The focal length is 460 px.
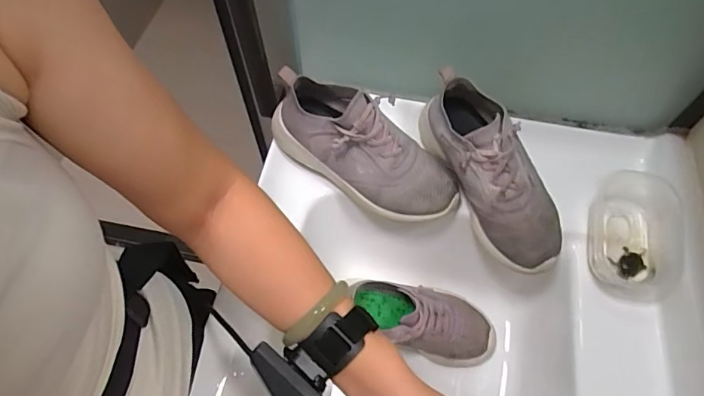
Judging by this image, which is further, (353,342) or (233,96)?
(233,96)

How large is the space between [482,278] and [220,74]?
1.464 feet

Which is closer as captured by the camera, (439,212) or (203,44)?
(439,212)

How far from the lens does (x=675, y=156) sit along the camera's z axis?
55.2 centimetres

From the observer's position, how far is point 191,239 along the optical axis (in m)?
0.349

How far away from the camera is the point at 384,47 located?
672mm

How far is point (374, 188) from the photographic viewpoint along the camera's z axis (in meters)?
0.505

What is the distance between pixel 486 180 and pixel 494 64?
262 mm

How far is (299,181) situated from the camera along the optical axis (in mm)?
565

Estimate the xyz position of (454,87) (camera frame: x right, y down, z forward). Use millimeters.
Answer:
(116, -124, 514)

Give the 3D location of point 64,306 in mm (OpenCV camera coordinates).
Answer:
(-142, 53, 234)

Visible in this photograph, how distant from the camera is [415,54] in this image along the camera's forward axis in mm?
676

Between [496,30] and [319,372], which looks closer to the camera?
[319,372]

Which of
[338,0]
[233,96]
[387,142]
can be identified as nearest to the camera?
[387,142]

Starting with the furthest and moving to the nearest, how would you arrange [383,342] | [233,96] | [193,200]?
[233,96] → [383,342] → [193,200]

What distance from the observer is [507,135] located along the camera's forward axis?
1.568 feet

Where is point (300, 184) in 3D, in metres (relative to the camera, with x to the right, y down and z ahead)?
(-0.063, -0.017, 0.565)

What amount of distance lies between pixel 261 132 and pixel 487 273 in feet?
1.341

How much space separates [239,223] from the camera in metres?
0.349

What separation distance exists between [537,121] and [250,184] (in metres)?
0.385

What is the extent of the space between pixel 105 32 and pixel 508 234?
1.304 feet

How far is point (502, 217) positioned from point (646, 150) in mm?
236

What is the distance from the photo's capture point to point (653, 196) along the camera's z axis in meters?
0.520
